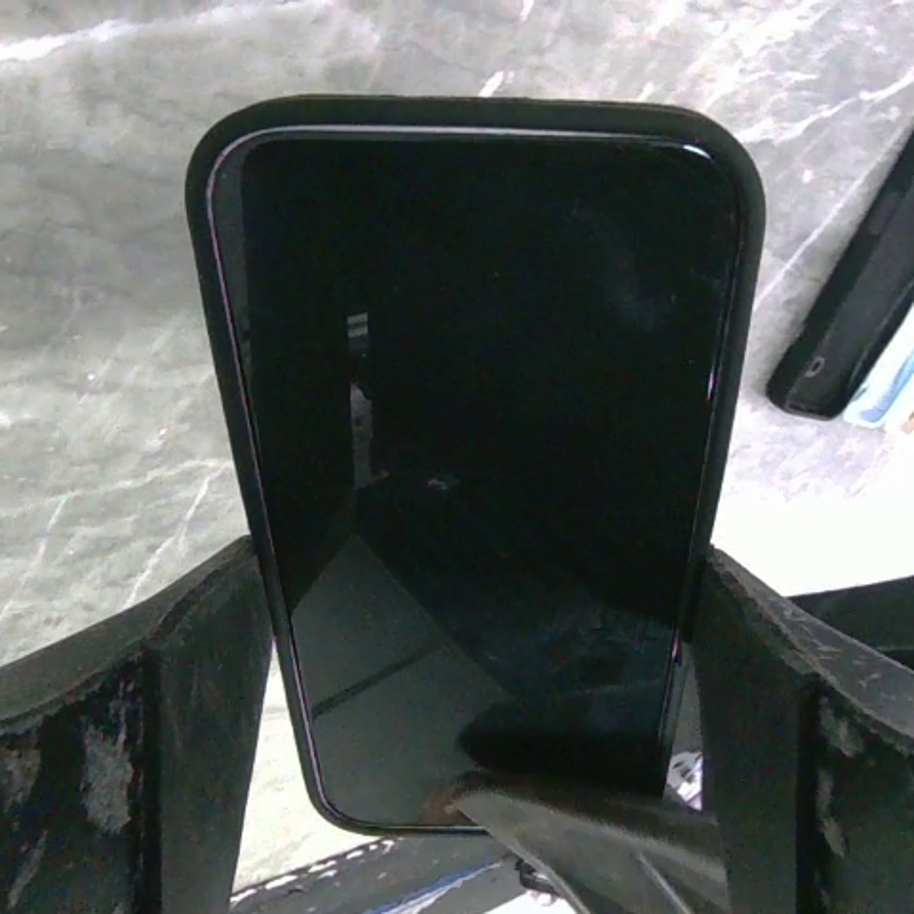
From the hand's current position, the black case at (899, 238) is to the right.
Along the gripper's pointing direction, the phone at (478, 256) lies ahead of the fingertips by 0.9cm.
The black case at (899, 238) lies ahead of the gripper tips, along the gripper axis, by 24.2cm.
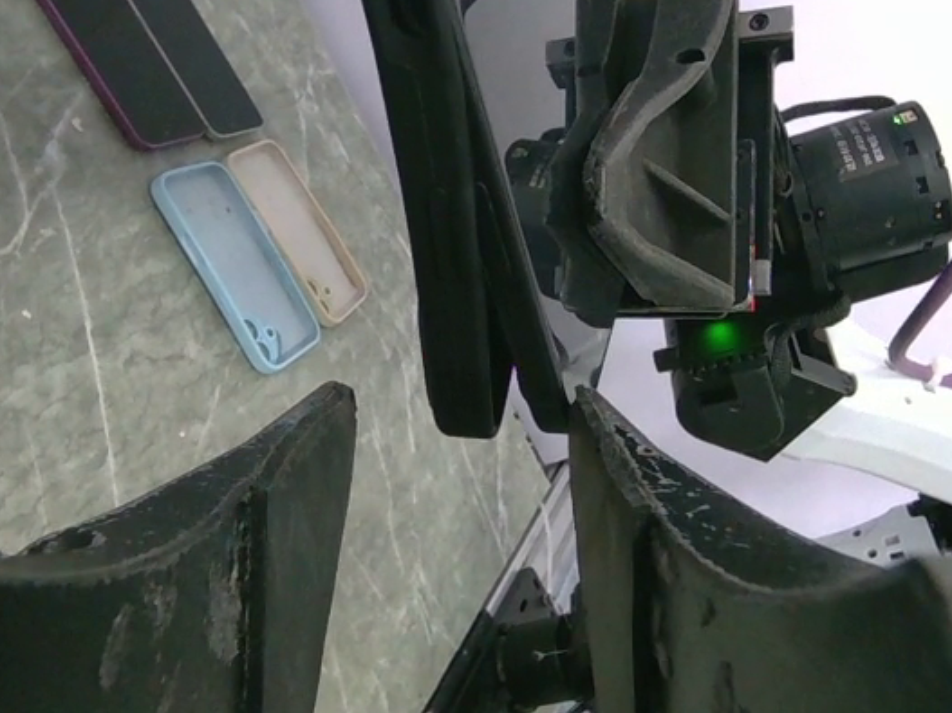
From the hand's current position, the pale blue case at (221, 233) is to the left.
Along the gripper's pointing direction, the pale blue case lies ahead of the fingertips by 30.2cm.
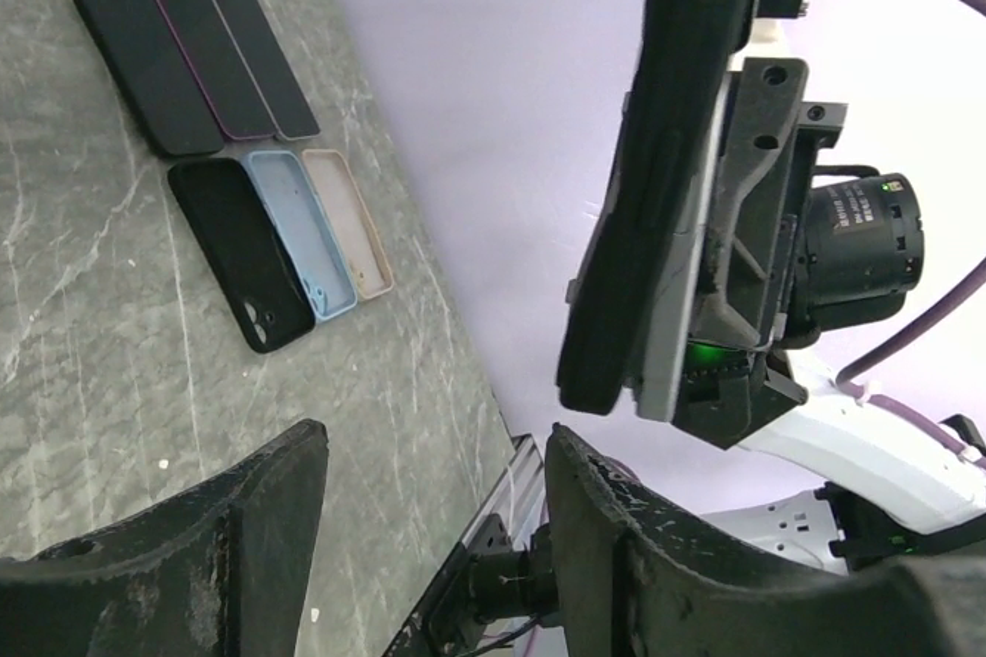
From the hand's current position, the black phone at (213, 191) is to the left.
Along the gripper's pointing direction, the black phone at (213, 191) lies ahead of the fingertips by 31.8cm.
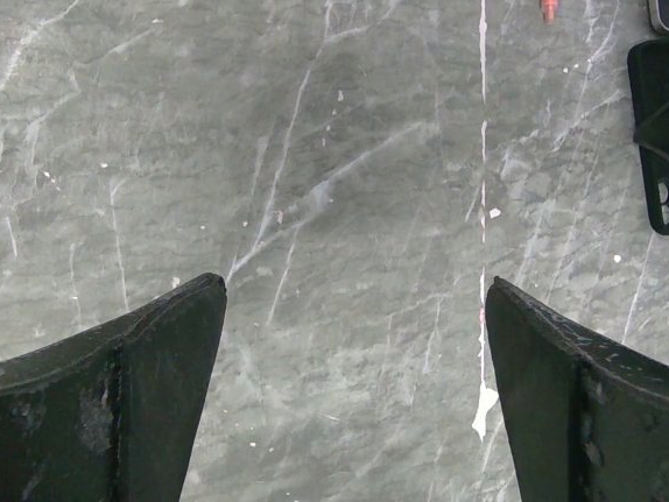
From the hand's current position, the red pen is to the right.
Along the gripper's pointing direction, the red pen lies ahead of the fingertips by 26.1cm.
